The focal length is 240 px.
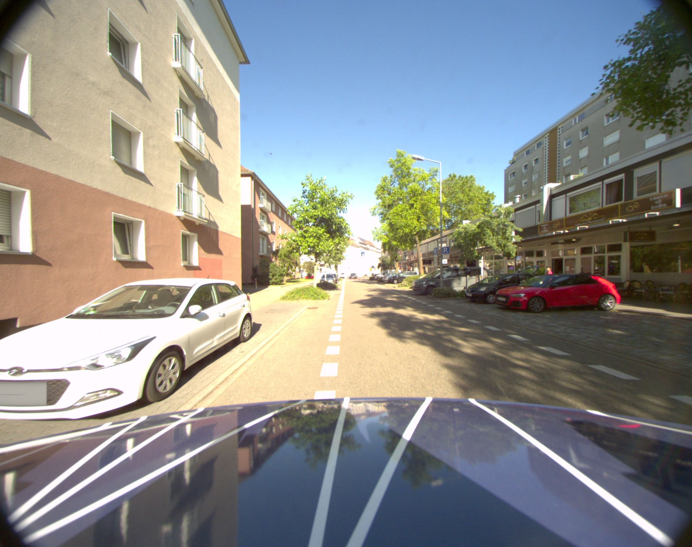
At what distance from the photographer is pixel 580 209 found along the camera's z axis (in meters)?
15.6

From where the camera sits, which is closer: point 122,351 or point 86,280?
point 122,351

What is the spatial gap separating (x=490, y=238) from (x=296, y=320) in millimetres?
12815

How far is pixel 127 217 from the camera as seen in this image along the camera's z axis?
7296 mm

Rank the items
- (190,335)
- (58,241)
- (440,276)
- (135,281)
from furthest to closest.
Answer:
(440,276) → (135,281) → (58,241) → (190,335)

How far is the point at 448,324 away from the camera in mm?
7778

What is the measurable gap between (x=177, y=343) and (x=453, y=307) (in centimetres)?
1127

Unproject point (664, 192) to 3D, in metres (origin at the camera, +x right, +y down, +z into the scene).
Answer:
(14.54, -3.85, 11.15)

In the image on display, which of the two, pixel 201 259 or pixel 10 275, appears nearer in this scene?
pixel 10 275

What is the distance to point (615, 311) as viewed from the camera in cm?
916

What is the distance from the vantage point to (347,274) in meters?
73.0

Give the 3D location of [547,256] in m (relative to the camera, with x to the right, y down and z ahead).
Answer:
(14.55, -1.41, 17.66)

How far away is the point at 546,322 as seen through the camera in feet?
26.4

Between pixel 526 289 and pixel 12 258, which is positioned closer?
pixel 12 258

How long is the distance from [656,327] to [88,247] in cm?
1559

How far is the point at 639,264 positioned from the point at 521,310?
8984 mm

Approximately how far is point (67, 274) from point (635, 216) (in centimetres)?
1984

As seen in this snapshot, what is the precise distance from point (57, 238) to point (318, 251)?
421 inches

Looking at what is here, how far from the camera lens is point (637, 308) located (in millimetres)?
9630

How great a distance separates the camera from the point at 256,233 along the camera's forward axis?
2736 centimetres

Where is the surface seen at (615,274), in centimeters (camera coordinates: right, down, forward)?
(1482, -10, 1344)

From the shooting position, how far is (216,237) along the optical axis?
40.4 feet

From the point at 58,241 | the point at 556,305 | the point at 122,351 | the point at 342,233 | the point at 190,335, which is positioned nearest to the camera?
the point at 122,351
